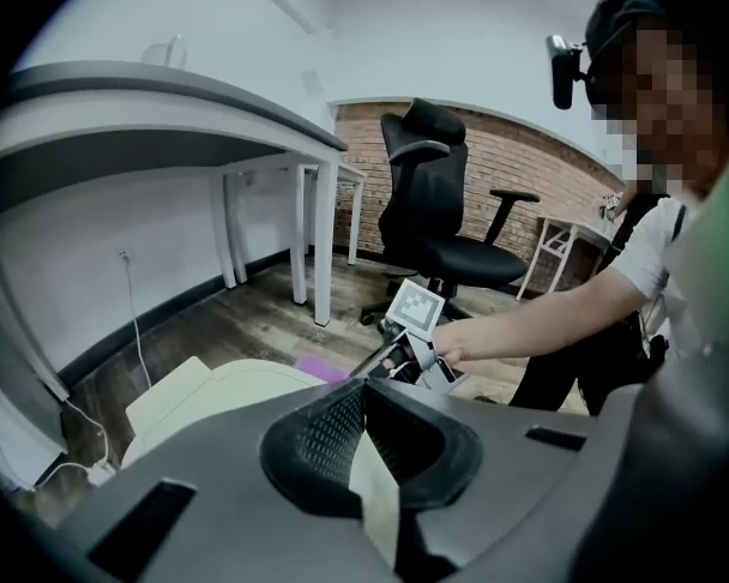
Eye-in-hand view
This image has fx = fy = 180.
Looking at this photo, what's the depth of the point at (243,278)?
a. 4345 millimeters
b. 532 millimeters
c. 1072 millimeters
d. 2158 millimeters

c

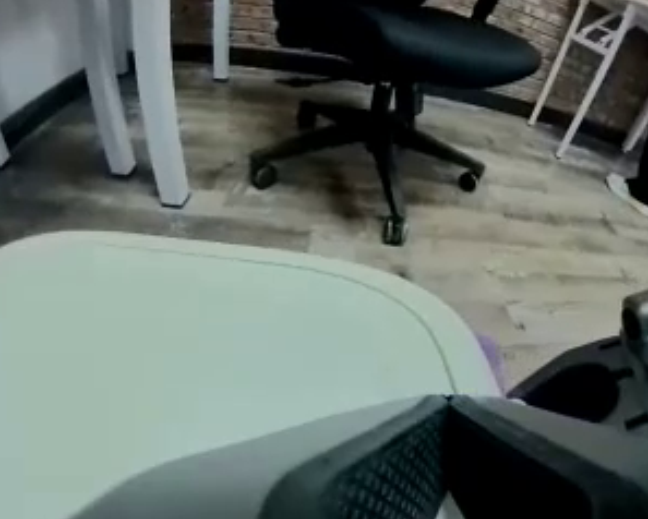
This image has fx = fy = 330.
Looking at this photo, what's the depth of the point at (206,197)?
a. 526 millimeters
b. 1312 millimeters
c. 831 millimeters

c

